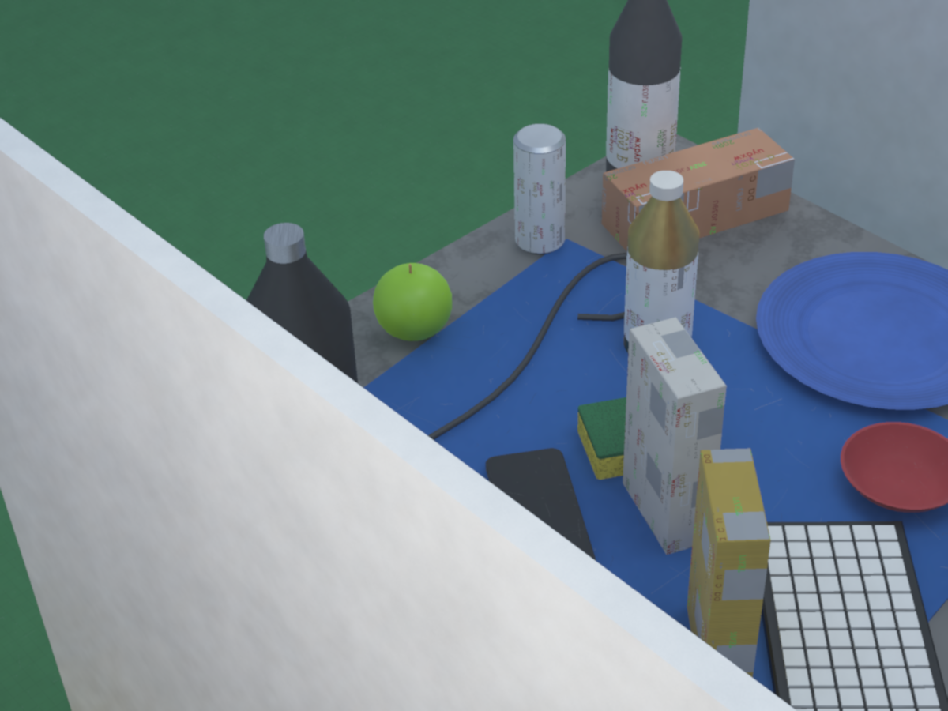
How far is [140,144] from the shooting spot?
332.2 centimetres

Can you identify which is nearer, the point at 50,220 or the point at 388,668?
the point at 388,668

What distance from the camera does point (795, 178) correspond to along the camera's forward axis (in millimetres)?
1965

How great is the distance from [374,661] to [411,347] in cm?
65.1

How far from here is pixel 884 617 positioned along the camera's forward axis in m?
1.254

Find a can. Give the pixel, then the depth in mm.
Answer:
(539, 188), 1606 mm

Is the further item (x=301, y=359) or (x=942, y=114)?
(x=942, y=114)

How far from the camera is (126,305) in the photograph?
0.972m

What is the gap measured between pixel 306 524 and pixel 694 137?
8.157 feet

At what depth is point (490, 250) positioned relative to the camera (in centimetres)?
167.9

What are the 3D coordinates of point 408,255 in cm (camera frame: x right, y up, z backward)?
(-12.4, 19.1, -299.3)

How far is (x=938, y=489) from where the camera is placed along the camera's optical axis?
137.6 centimetres

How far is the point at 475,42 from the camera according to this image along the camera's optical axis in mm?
3613

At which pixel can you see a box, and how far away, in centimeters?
[728, 556], 111.3 centimeters

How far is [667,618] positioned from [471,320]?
2.963 ft

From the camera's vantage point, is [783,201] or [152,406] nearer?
[152,406]

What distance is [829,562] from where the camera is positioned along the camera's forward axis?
4.265 feet

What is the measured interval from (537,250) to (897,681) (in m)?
0.634

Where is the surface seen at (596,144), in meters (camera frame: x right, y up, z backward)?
(0.255, 0.439, -3.267)
